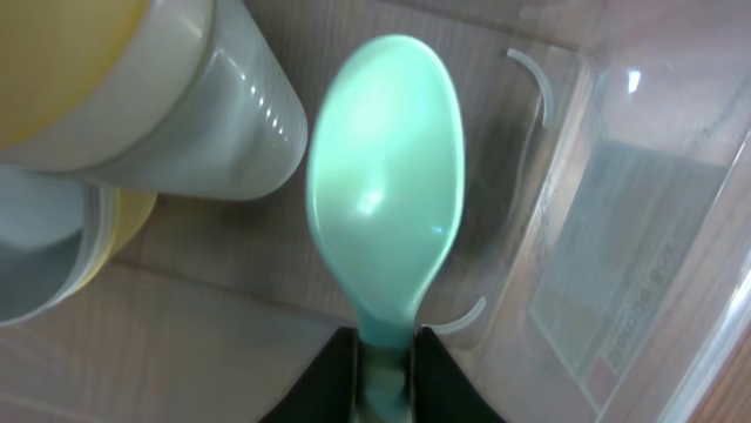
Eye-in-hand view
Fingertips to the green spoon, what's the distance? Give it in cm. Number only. 2.8
